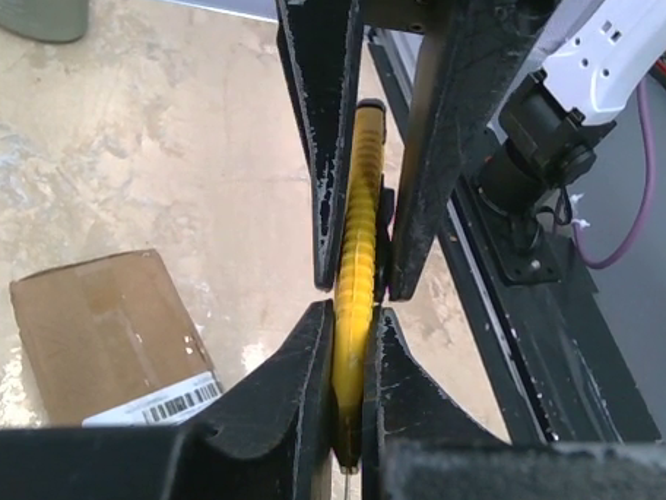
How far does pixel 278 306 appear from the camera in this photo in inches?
16.81

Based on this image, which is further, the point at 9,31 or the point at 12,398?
the point at 9,31

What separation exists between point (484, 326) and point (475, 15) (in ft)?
1.350

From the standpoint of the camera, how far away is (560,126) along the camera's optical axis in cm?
44.6

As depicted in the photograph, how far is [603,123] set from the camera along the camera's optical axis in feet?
1.446

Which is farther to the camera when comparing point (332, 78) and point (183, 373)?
point (183, 373)

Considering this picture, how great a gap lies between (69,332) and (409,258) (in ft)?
0.719

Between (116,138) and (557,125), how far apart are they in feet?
1.166

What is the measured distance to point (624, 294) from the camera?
558 millimetres

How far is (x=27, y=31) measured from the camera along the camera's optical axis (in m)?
0.475

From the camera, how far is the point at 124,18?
0.540 metres

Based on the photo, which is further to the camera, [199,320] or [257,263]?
[257,263]

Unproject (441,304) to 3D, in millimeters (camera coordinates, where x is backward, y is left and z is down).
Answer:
(-482, -93, 46)

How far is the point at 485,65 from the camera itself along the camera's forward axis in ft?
0.367

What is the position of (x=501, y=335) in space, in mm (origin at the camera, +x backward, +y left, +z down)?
(-488, -147, 74)

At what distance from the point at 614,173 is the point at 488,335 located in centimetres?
34.1

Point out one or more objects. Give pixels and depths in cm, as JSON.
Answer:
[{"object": "ridged yellow knife", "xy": [365, 189], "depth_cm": 15.8}, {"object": "yellow utility knife", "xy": [362, 225], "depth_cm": 14.7}, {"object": "barcode label", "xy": [165, 399], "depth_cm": 29.4}, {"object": "brown box", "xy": [98, 313], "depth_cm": 30.6}]

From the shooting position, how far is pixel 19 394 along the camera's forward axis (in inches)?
13.35
